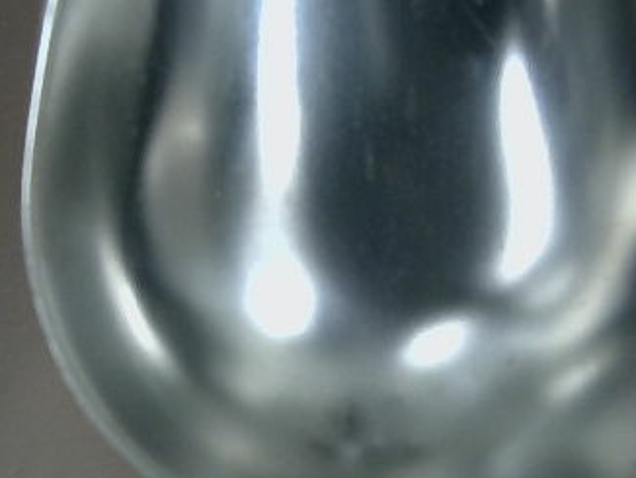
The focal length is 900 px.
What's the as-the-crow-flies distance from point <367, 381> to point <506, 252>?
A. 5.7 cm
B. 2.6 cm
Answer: B. 2.6 cm
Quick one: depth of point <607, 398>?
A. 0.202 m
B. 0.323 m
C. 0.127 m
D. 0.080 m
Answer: C. 0.127 m
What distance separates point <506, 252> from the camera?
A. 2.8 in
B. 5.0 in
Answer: B. 5.0 in
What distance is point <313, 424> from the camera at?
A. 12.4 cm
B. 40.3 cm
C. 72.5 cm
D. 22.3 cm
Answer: A. 12.4 cm
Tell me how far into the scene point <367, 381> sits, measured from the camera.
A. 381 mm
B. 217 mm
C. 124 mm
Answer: C. 124 mm
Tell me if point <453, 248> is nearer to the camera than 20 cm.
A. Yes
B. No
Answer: A. Yes
